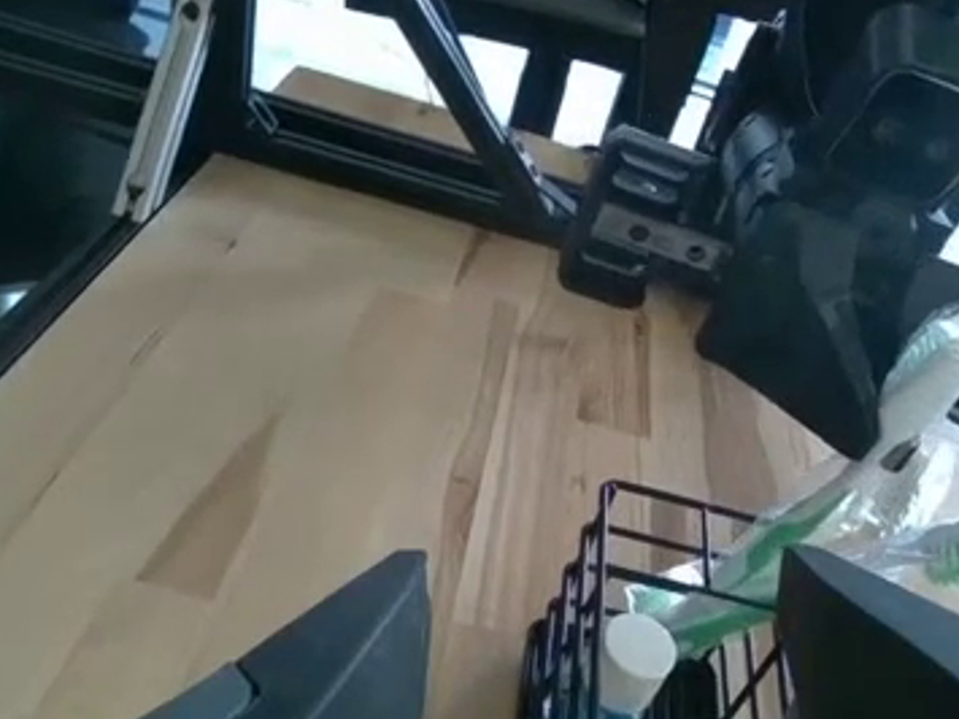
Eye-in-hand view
Q: Approach-axis distance from fingertips to the caddy at [641, 674], please.
A: 4.3in
Q: Check: the caddy at [641, 674] lies to the left of the end effector? Yes or no?
A: no
